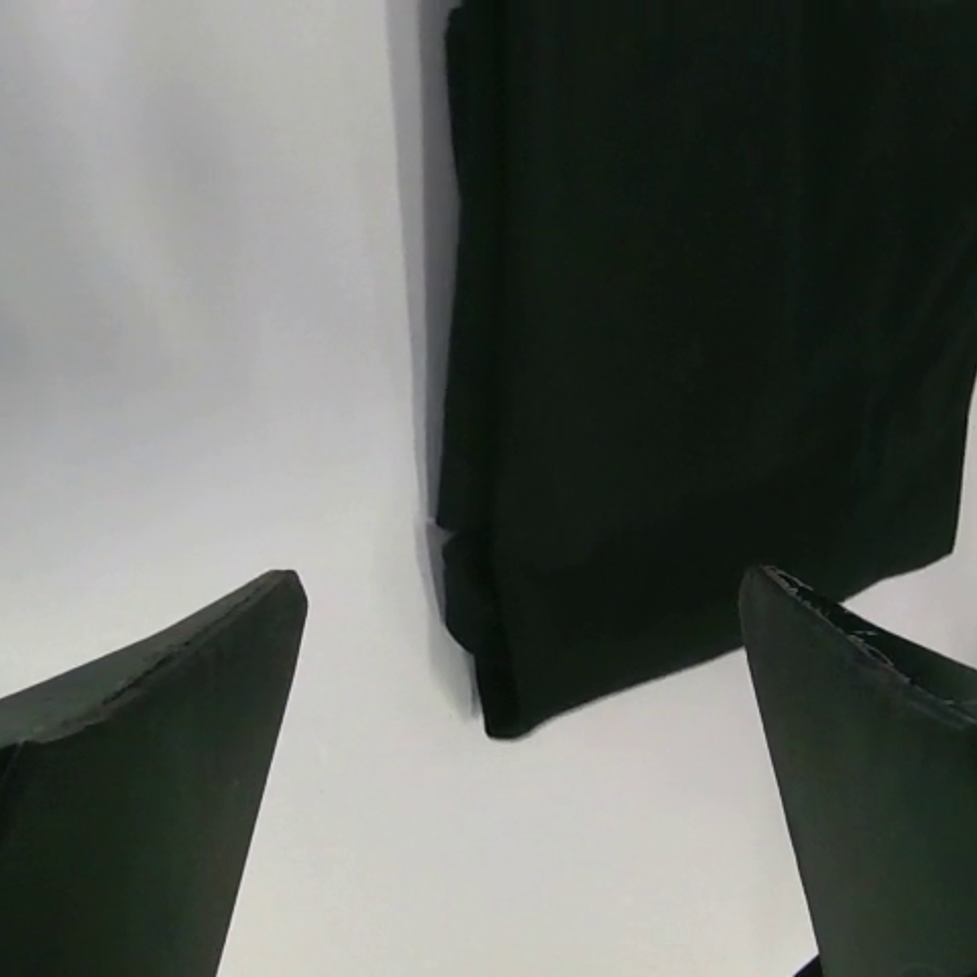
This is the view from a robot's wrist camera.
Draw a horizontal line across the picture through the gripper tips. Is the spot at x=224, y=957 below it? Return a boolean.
True.
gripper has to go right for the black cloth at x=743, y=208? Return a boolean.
True
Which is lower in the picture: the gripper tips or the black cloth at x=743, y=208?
In the picture, the gripper tips appear lower than the black cloth at x=743, y=208.
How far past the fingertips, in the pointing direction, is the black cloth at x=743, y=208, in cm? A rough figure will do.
16 cm along the approach axis.
